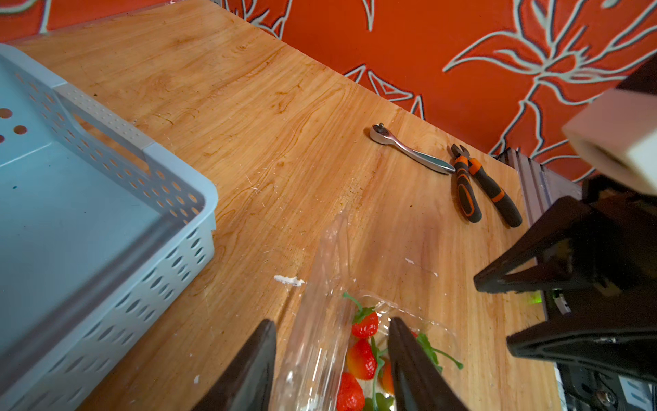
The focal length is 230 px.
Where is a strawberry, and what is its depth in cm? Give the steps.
Pixel: (361, 361)
Edge pixels: (347, 366), (374, 356)
Size in the image = √((374 − 347)² + (366 − 356)²) = 29 px
Real size ≈ 2.4 cm
Depth = focal length × real size ÷ size in the image = 230 × 2.4 ÷ 29 = 19.0 cm
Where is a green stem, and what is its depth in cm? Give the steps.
Pixel: (436, 350)
Edge pixels: (435, 348), (462, 367)
Size in the image = √((462 − 435)² + (367 − 348)²) = 33 px
Real size ≈ 3.1 cm
Depth = focal length × real size ÷ size in the image = 230 × 3.1 ÷ 33 = 21.6 cm
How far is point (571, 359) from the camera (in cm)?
13.3
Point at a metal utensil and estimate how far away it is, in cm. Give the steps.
Pixel: (382, 136)
Edge pixels: (370, 127), (448, 174)
Size in the image = √((448 − 370)² + (174 − 127)²) = 91 px
Real size ≈ 14.2 cm
Depth = focal length × real size ÷ size in the image = 230 × 14.2 ÷ 91 = 35.9 cm
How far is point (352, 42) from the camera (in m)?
0.47
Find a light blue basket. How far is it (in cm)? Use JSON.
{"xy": [106, 230], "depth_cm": 19.3}
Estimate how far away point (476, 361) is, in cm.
22.6
